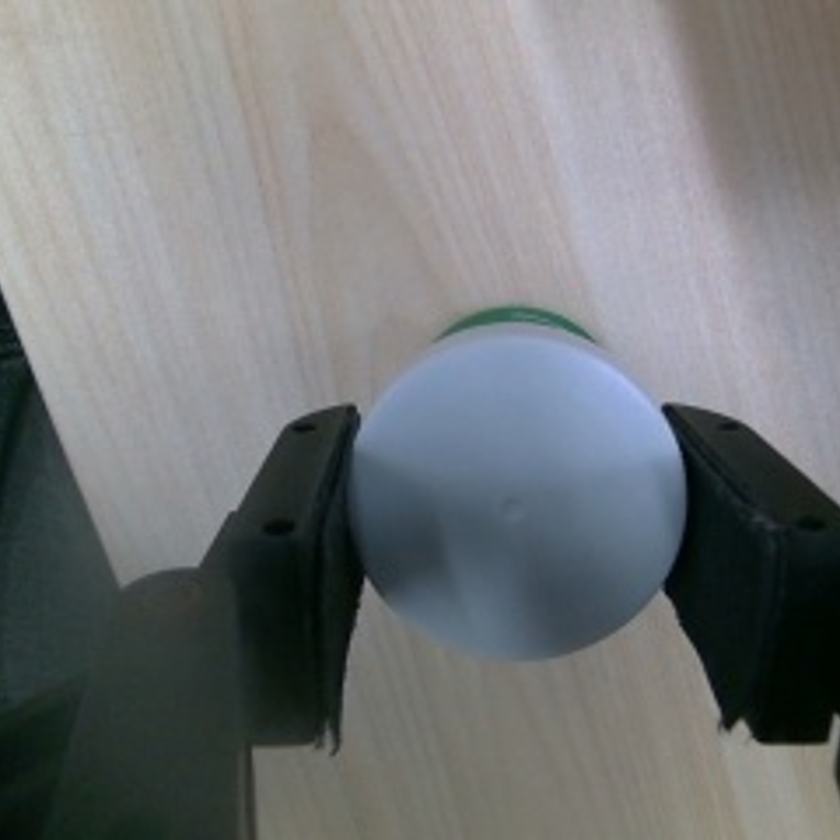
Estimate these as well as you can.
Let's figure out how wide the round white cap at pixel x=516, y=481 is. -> 3.8cm.
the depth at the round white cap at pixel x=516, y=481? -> 8.6cm.
